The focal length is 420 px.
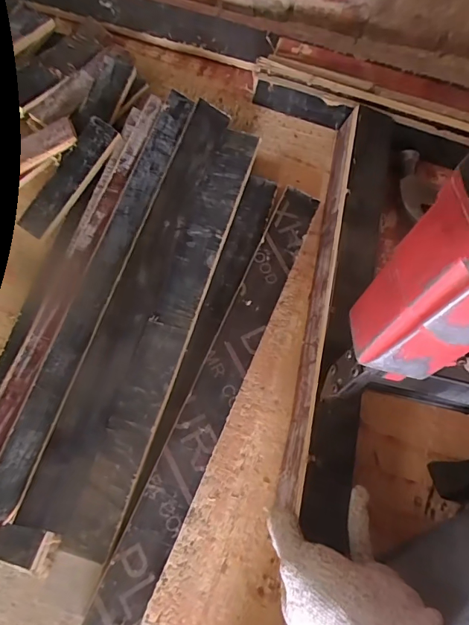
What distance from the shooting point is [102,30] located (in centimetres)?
61.1

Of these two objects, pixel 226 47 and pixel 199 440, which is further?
pixel 226 47

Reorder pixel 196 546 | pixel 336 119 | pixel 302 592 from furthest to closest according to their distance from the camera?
pixel 336 119 > pixel 196 546 > pixel 302 592

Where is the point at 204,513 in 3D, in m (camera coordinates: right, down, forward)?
(-0.030, 0.201, 0.420)

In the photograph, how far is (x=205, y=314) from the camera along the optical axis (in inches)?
18.13

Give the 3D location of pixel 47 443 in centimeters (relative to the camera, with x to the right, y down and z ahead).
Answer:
(-17.3, 12.1, 38.8)

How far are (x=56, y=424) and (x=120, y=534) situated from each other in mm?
118

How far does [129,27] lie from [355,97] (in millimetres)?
349

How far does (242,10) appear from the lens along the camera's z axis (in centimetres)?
67.5

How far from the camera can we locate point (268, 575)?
1.330 feet

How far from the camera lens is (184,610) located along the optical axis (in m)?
0.395

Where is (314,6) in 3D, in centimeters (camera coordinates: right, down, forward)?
(12.3, -47.1, 64.6)

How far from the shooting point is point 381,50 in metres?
0.676

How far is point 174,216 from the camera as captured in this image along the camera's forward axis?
1.586ft

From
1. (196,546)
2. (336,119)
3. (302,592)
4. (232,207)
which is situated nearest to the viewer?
(302,592)

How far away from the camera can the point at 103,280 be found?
17.55 inches

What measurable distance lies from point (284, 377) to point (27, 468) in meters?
0.266

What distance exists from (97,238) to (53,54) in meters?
0.300

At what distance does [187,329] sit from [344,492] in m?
0.220

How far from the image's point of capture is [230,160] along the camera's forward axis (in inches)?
20.78

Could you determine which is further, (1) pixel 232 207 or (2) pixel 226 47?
(2) pixel 226 47

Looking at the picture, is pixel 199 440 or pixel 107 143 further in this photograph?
pixel 107 143

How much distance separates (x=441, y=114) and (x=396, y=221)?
0.493 ft
